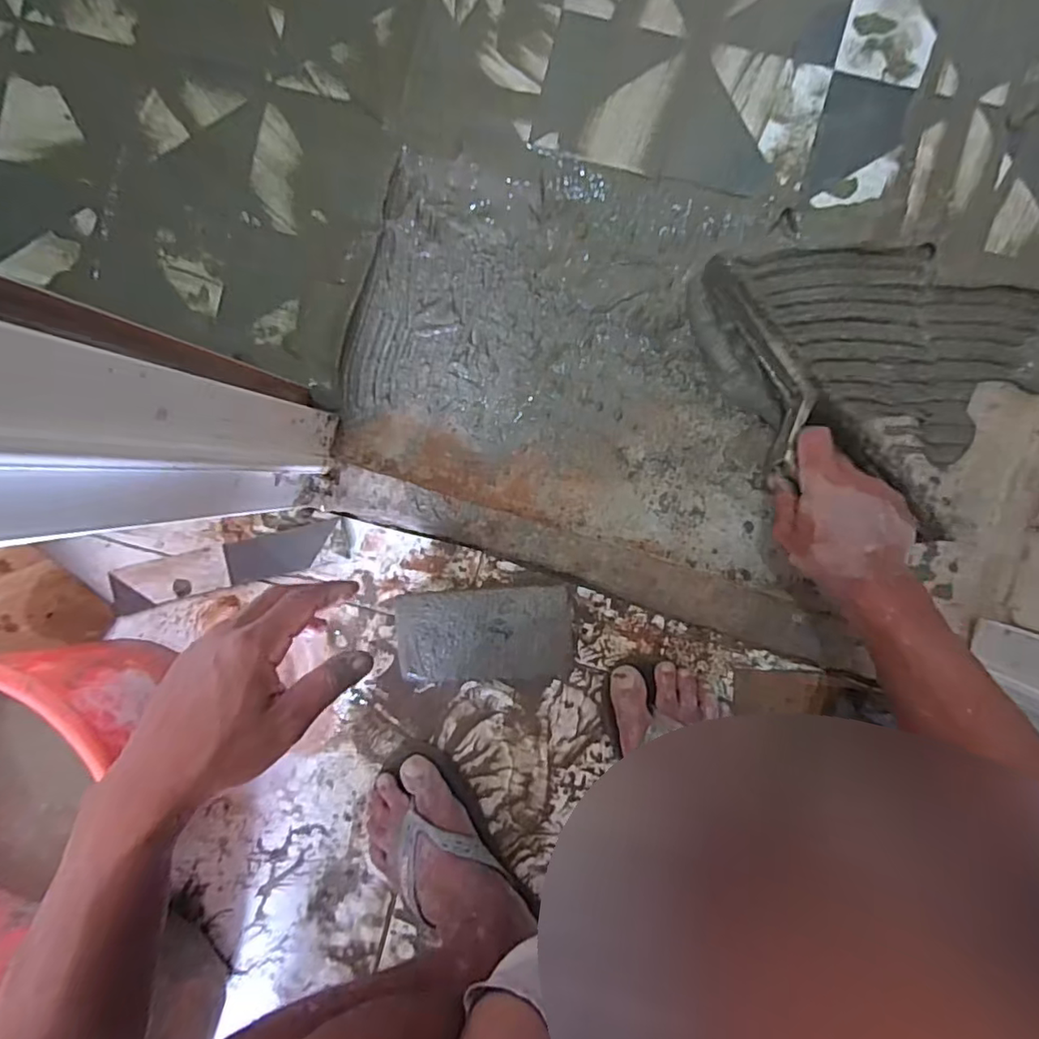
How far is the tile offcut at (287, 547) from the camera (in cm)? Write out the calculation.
Opposite edges: (223, 550), (338, 521)
Physical size ≈ 11.8 cm
Size in the image = √((338 − 223)² + (550 − 521)²) = 119 px
Focal length ≈ 570 px
Depth = focal length × physical size ÷ size in the image = 570 × 11.8 ÷ 119 = 56.5 cm
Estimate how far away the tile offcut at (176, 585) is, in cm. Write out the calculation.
Opposite edges: (112, 595), (227, 564)
Physical size ≈ 11.8 cm
Size in the image = √((227 − 112)² + (595 − 564)²) = 119 px
Depth = focal length × physical size ÷ size in the image = 570 × 11.8 ÷ 119 = 56.5 cm
